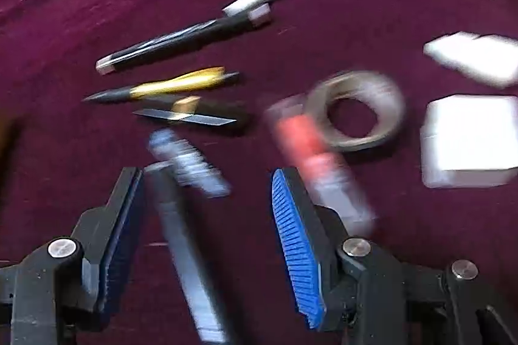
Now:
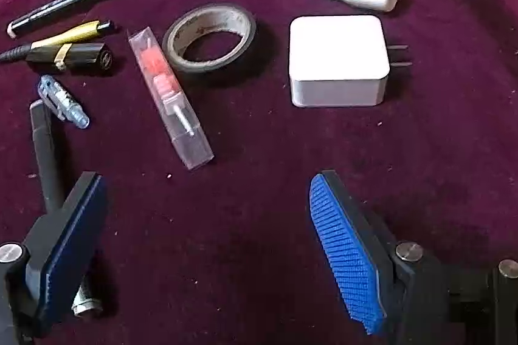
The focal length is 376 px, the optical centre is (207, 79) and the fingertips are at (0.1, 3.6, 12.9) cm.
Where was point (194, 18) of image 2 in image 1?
[334, 84]
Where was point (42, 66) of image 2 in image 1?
[162, 120]
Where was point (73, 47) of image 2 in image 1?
[199, 101]
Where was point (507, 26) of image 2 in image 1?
out of view
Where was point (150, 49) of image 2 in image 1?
[300, 121]
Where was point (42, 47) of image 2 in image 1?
[152, 92]
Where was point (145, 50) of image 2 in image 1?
[294, 121]
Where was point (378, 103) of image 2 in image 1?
[507, 184]
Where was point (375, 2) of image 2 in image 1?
[499, 77]
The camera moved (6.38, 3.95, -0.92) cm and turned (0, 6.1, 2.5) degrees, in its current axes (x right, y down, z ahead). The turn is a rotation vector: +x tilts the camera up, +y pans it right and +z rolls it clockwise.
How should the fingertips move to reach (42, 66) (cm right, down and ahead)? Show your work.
In image 1: (162, 120)
Lens distortion: too large to triangulate
Estimated depth ≈ 26.7 cm
Right of the camera ≈ -12.5 cm
Down from the camera ≈ -1.0 cm
Offset = (right, down, depth) − fingertips = (-12.5, -1.0, 26.7) − (0.1, 3.6, 12.9) = (-12.6, -4.6, 13.8) cm
Is that point where the fingertips would close? no
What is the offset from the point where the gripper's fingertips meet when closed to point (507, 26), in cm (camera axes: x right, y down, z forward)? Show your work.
In image 1: out of view, so can't triangulate
Estimated depth ≈ 17.1 cm
Right of the camera ≈ 18.2 cm
Down from the camera ≈ -3.2 cm
Offset = (right, down, depth) − fingertips = (18.2, -3.2, 17.1) − (0.1, 3.6, 12.9) = (18.1, -6.8, 4.2) cm
Is that point where the fingertips would close? no
